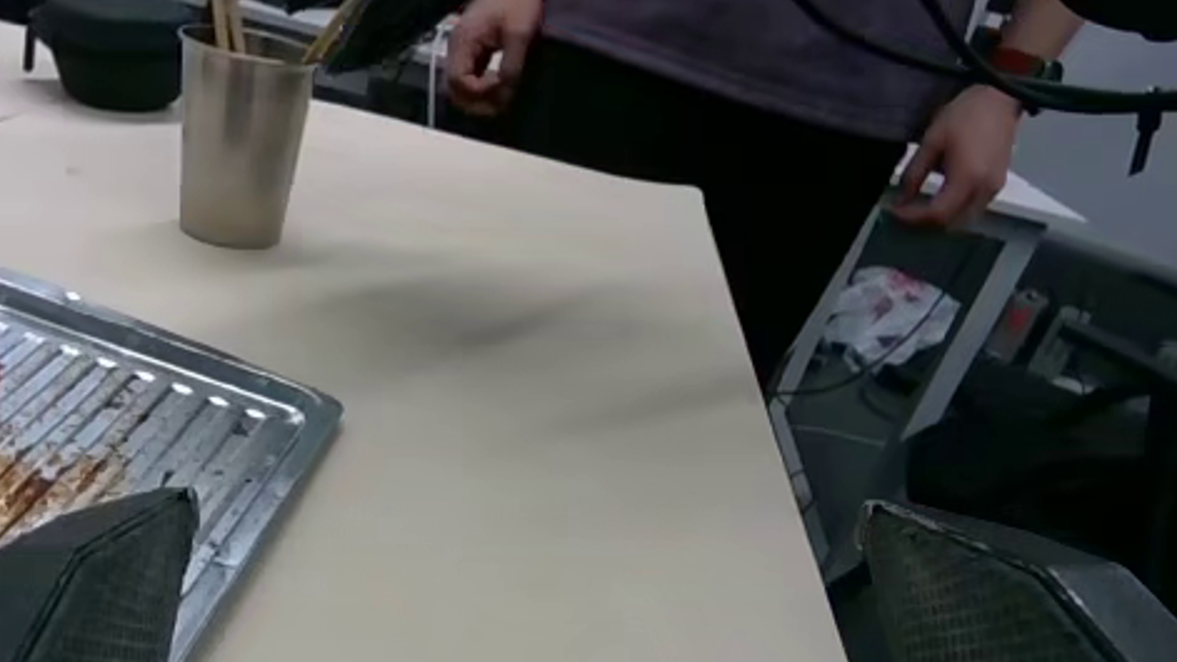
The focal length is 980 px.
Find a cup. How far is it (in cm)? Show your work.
Pixel: (248, 101)
Edges: (247, 31), (247, 246)
Size in pixels = 246 − 31 = 215 px
Actual size ≈ 9.6 cm
Depth = focal length × actual size / size in pixels = 980 × 9.6 / 215 = 43.8 cm
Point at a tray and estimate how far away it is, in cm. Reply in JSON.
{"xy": [108, 408], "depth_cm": 31.3}
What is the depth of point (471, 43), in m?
0.877
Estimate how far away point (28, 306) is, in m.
0.347
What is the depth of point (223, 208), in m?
0.456
